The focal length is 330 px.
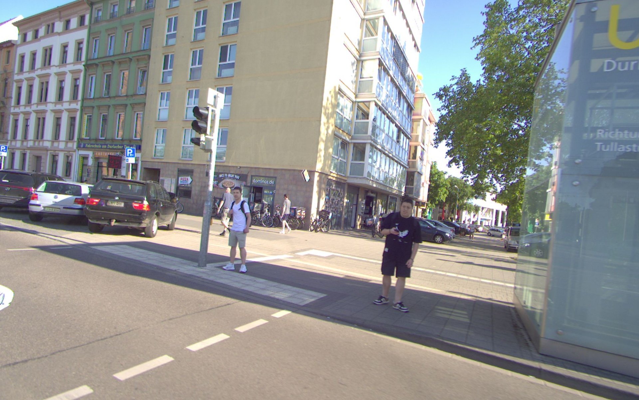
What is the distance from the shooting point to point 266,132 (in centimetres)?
1998

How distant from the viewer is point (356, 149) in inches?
884

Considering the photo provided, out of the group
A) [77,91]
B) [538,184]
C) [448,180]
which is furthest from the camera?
[448,180]

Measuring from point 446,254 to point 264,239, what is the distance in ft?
25.4

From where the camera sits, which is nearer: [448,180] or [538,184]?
[538,184]

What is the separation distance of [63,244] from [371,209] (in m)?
23.0

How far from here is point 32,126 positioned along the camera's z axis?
33409 mm

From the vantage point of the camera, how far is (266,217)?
59.5 feet

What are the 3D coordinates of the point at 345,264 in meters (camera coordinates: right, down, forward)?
(0.74, 1.57, 9.70)

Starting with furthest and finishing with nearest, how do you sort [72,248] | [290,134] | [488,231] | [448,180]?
[488,231], [448,180], [290,134], [72,248]

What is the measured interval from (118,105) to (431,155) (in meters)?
39.7

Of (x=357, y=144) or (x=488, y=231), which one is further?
(x=488, y=231)

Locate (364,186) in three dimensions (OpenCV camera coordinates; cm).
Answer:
(323, -158, 2445)

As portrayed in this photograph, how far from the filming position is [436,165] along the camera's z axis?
57054 millimetres

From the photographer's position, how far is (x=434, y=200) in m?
58.6

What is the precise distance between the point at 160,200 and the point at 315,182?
9173 millimetres

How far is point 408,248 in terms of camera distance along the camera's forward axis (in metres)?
5.15

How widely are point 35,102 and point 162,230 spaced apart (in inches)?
1268

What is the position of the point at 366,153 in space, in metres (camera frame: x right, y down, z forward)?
(3.03, -3.55, 21.91)

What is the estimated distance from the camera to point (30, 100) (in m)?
34.9

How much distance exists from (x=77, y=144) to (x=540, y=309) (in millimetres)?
35776

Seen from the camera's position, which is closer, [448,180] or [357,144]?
[357,144]

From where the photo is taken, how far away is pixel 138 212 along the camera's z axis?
31.6 feet
